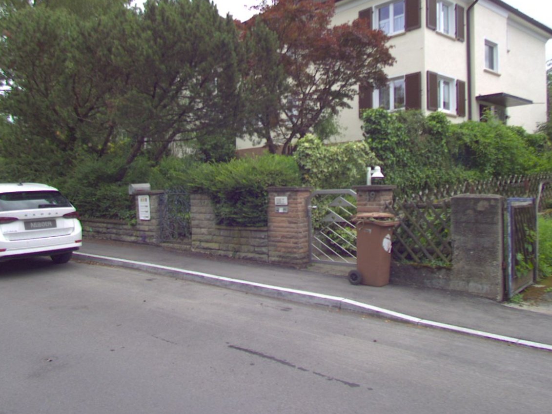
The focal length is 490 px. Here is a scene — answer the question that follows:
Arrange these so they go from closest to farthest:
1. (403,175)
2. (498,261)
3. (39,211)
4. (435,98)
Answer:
(498,261) < (39,211) < (403,175) < (435,98)

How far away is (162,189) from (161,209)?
5.52ft

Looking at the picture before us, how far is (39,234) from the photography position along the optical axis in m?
7.56

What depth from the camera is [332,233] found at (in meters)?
9.27

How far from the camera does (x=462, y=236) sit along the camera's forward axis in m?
6.27

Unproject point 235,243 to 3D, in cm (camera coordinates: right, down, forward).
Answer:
(-72, 63, 862)

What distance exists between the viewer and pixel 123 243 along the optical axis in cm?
1056

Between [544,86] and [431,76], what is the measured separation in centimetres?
1038

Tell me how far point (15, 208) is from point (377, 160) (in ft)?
22.2

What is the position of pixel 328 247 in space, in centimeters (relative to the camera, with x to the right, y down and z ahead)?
(96, 74, 923)

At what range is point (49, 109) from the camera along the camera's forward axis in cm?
1268

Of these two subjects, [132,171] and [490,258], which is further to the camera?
[132,171]

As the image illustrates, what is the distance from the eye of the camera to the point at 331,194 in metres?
9.22

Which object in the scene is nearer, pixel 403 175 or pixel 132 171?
pixel 403 175

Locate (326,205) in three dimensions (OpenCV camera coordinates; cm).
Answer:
(91, -3, 904)

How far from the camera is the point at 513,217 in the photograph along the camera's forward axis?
6.03 m

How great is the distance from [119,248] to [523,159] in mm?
11334

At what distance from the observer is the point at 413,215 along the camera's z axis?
7179 millimetres

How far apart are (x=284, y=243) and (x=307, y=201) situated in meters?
0.77

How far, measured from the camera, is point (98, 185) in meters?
11.2

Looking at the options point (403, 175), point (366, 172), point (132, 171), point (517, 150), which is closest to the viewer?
point (366, 172)

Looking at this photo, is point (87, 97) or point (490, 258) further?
point (87, 97)

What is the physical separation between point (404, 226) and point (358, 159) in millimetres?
3221
